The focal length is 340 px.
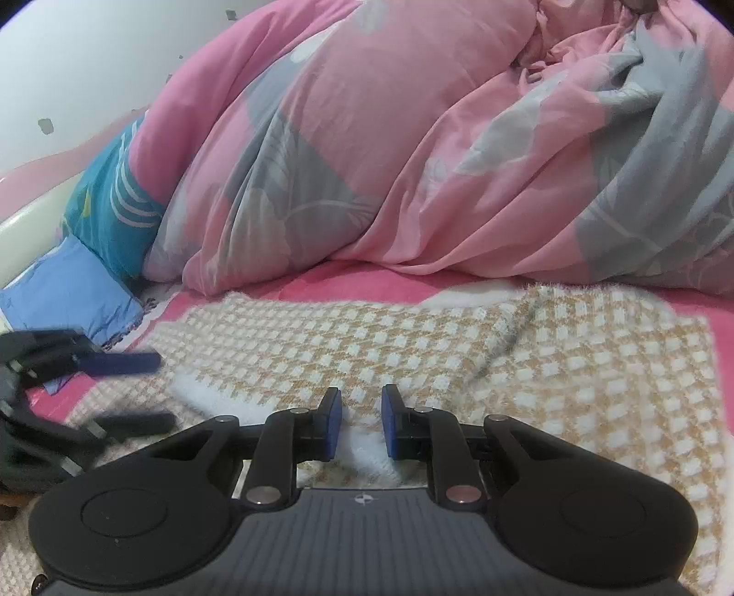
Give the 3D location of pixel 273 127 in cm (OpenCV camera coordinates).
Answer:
(-8.0, -16.5, 26.3)

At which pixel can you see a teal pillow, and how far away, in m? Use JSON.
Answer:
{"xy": [110, 202], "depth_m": 0.391}

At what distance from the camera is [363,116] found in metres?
0.25

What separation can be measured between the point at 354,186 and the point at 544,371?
8.44 inches

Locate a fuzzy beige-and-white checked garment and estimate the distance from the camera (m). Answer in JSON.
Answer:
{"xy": [459, 349], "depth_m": 0.158}

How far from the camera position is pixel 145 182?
0.37 meters

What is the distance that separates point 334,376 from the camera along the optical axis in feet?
0.52

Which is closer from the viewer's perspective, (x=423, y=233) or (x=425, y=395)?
(x=425, y=395)

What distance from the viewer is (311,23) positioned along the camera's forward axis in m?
0.30

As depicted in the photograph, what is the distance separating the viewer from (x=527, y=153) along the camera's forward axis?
0.17 metres

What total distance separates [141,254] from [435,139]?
0.50 m

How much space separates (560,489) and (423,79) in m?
0.29

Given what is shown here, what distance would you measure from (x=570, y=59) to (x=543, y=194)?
0.546ft

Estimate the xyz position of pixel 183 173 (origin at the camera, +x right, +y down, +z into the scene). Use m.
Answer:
(-0.248, -0.194, 0.394)

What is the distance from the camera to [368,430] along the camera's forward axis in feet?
0.42

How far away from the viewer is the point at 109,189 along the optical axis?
15.41 inches

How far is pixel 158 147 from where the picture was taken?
0.35 m

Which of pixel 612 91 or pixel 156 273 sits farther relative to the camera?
pixel 156 273

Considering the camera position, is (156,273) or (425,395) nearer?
(425,395)
